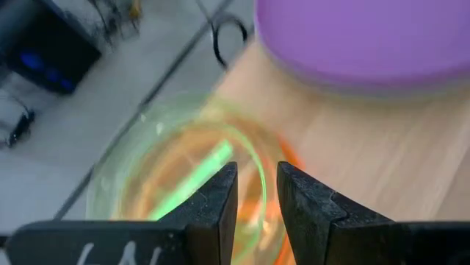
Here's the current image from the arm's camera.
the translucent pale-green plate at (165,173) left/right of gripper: left
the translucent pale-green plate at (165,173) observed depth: 195 millimeters
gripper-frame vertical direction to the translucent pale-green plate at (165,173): down
